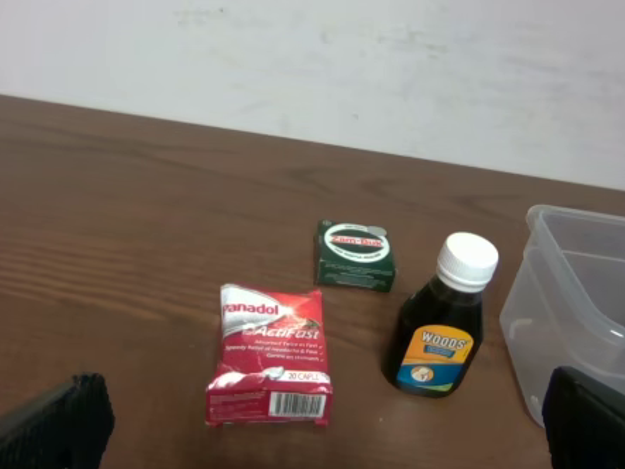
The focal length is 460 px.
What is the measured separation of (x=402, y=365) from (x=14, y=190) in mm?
390

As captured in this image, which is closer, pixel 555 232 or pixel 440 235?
pixel 555 232

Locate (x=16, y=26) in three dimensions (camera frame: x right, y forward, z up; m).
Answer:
(-0.363, 0.557, 0.255)

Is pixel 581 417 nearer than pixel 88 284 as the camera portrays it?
Yes

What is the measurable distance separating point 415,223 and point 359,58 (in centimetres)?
21.6

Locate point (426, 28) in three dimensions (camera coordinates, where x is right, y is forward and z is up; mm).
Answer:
(130, 518, 235)

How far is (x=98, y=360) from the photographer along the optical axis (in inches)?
11.37

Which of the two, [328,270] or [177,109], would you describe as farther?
[177,109]

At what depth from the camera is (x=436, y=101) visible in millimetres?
565

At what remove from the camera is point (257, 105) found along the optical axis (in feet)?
1.930

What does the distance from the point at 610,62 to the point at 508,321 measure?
1.242ft

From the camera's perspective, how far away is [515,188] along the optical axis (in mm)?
578

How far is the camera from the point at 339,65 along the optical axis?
550 millimetres

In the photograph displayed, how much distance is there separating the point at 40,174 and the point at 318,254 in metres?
0.301

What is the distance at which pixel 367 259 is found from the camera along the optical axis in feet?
1.206

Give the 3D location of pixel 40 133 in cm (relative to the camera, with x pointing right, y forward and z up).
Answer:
(-31.9, 53.4, 11.8)

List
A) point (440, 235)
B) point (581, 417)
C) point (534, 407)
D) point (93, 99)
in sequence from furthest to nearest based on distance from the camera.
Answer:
point (93, 99) > point (440, 235) > point (534, 407) > point (581, 417)

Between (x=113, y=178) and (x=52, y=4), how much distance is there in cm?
24.7

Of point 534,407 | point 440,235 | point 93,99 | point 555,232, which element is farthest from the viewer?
point 93,99

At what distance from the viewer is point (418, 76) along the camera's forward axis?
550 millimetres

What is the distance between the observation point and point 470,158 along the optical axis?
23.95 inches

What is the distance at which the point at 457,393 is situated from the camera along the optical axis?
11.94 inches

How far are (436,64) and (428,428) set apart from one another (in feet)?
1.378
